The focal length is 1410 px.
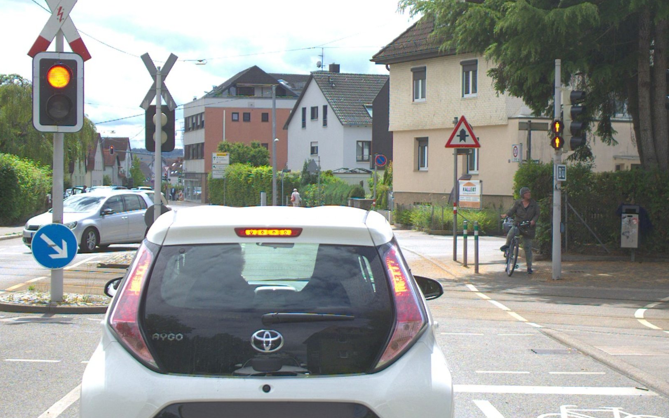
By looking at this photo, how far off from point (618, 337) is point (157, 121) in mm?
16205

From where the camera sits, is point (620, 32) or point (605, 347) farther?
point (620, 32)

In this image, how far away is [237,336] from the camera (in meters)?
5.91

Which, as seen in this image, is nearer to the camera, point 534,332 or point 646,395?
point 646,395

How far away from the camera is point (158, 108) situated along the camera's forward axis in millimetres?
30698

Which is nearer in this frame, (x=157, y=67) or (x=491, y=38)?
(x=491, y=38)

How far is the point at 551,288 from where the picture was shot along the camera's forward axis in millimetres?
25016

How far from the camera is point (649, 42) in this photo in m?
29.3

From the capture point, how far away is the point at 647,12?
86.1ft

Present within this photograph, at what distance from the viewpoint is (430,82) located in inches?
2255

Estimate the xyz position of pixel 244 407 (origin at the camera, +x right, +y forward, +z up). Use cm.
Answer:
(-37, 583, -82)

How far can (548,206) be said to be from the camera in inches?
1070

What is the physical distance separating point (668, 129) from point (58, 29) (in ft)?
50.1

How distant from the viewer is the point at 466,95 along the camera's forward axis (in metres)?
54.6

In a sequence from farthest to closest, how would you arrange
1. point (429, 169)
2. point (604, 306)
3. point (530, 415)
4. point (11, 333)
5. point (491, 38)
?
point (429, 169), point (491, 38), point (604, 306), point (11, 333), point (530, 415)

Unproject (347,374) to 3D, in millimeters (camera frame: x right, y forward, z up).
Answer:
(53, 5849, -684)

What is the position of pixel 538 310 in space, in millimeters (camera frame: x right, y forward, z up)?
(3012, 20912, -1488)

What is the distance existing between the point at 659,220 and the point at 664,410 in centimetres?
1845

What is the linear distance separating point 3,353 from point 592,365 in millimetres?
5684

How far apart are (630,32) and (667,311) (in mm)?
9684

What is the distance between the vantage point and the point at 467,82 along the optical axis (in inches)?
2150

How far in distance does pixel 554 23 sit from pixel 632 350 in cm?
1207

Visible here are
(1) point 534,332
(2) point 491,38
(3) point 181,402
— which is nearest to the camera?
(3) point 181,402
